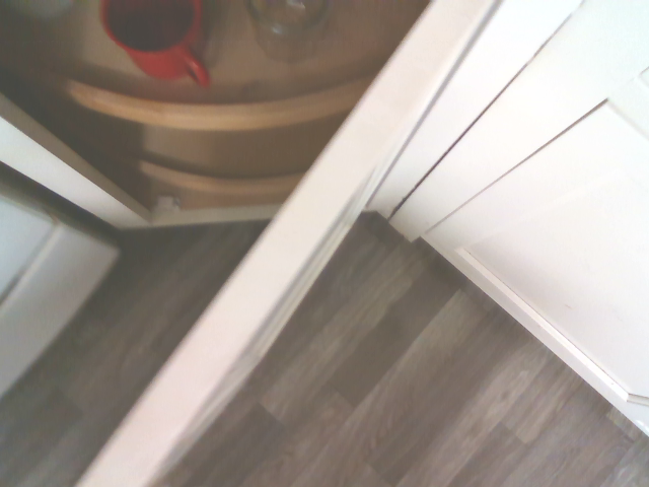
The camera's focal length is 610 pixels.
**Does the point at <204, 470> fall at a range of less than 600 millimeters from the camera? Answer yes or no.**
No

**Locate the red mug with one point. It may not be in the frame, in which case answer "N/A".**
<152, 30>

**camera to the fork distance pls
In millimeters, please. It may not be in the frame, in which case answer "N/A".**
N/A

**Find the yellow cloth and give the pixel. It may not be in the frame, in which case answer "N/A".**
N/A

